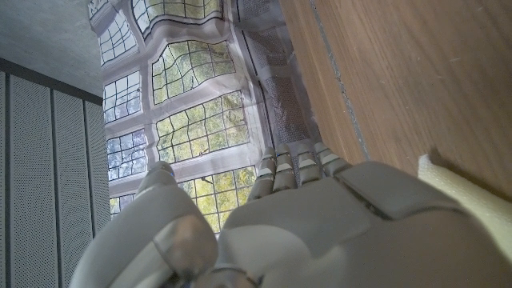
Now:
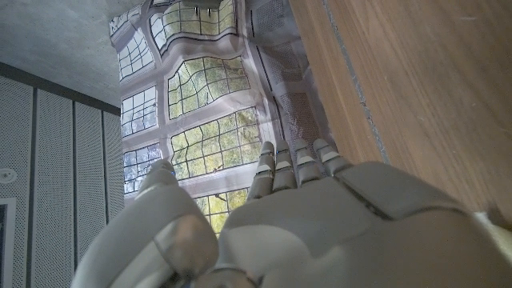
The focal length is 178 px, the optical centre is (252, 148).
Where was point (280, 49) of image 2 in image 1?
[265, 34]
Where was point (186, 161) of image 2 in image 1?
[172, 145]
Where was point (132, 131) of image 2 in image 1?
[115, 117]
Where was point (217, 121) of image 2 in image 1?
[202, 105]
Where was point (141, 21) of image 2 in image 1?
[122, 2]
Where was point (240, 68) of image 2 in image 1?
[225, 52]
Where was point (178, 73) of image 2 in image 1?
[162, 57]
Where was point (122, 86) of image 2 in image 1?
[103, 71]
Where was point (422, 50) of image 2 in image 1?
[381, 14]
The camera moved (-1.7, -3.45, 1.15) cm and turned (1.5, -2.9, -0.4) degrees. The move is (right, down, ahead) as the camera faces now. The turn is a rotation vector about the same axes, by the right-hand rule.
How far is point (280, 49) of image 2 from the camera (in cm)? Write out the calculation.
Match in image 1: (265, 34)
Lens distortion: small, but non-square pixels can throw off triangulation
Depth by eye ≈ 64.4 cm
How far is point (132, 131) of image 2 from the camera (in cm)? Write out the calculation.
Match in image 1: (115, 117)
Lens distortion: small
Without the rotation = (115, 117) rotated by (-1.5, 2.9, 0.4) degrees = (130, 122)
Shift in y = 122 − 131 = -9 px, too small to triangulate
Depth by eye ≈ 75.0 cm
